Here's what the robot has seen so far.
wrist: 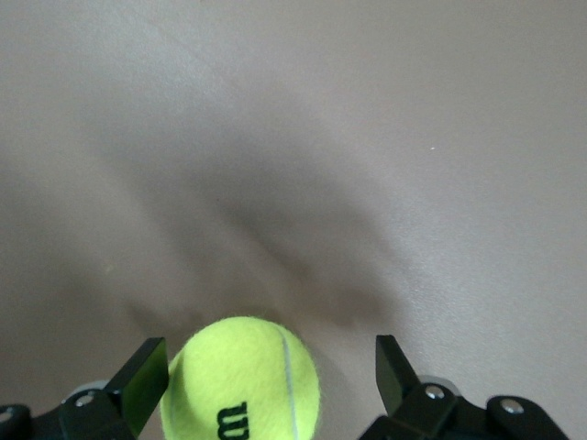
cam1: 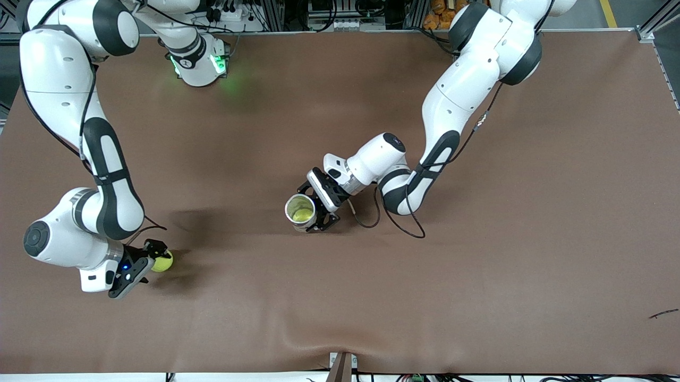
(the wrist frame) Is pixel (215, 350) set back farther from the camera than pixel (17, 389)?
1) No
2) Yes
1

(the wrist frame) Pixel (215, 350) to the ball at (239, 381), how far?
0.015 m

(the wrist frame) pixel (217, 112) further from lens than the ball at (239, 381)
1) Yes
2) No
1

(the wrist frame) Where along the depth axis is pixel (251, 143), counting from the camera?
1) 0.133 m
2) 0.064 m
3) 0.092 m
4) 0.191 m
4

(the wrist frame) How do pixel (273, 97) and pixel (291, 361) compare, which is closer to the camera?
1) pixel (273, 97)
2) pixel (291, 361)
2

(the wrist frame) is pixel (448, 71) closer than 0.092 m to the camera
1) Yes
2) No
2

